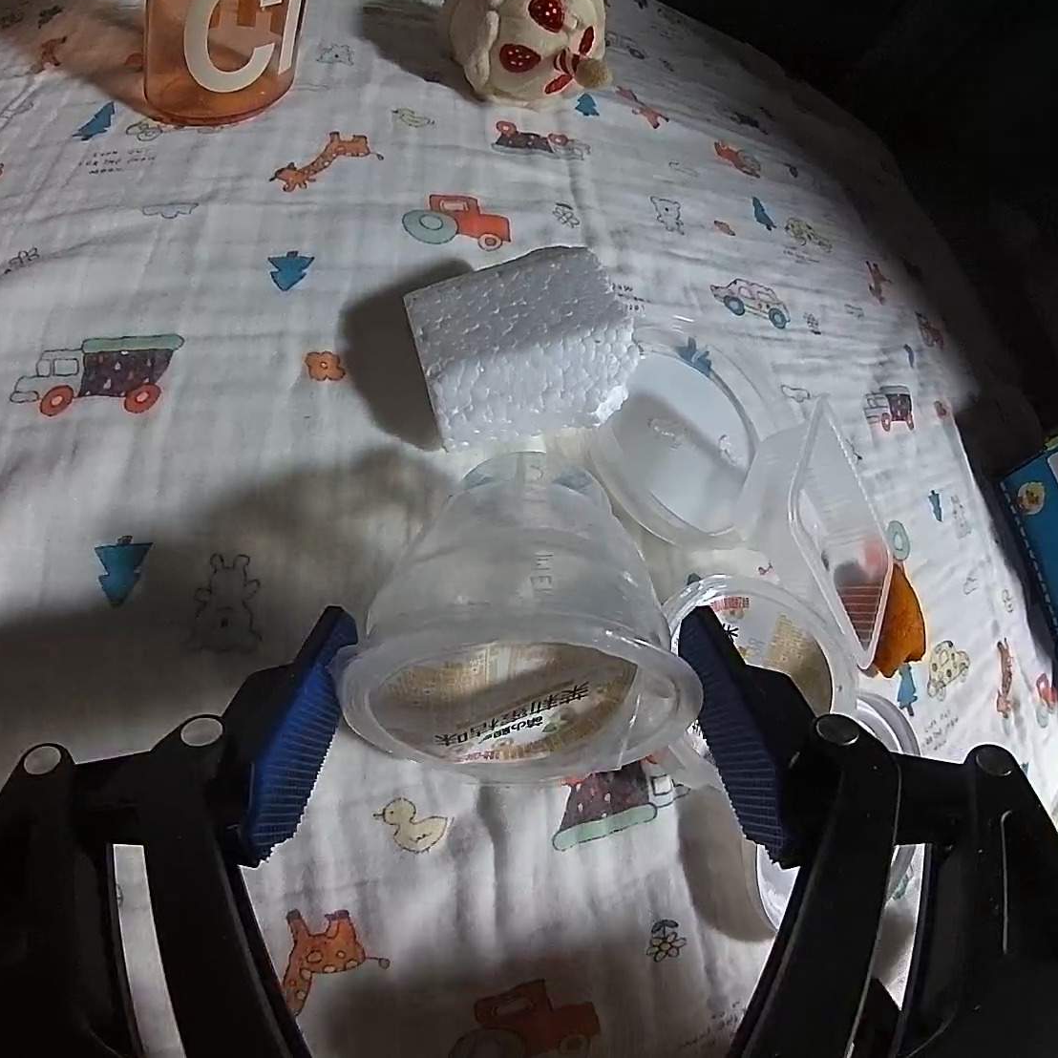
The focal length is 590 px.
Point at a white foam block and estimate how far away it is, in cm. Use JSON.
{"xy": [525, 350], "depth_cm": 16.1}
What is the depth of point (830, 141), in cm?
46.7
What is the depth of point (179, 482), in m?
0.144
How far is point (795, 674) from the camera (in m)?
0.150
